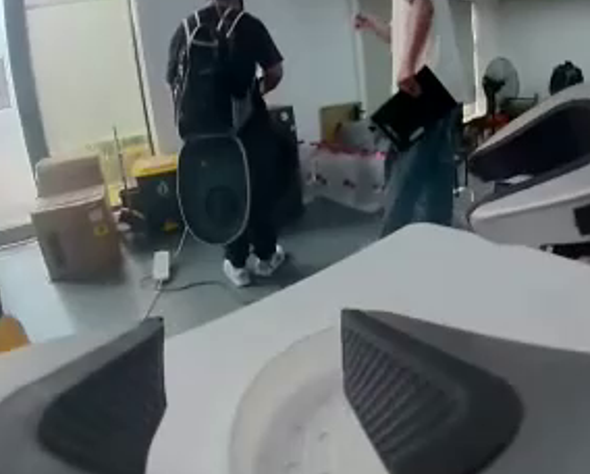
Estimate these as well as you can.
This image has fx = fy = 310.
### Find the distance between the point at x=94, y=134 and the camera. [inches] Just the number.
87

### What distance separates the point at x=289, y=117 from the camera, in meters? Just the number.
2.03

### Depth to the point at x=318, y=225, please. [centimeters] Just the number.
231

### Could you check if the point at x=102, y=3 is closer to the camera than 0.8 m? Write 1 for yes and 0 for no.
0

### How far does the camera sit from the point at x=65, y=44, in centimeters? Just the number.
178

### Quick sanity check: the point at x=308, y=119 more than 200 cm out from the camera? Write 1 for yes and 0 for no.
1

